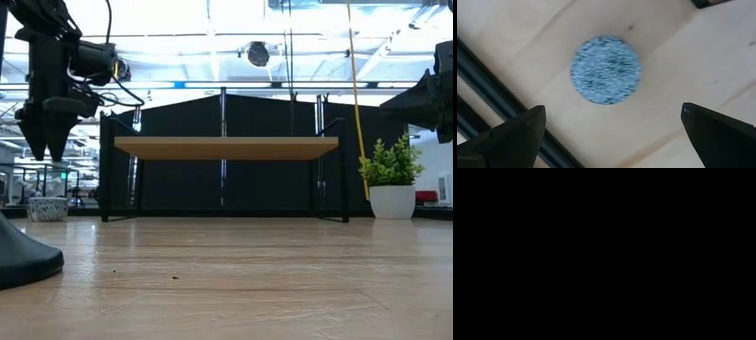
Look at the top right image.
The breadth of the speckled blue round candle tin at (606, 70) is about 6.0 cm.
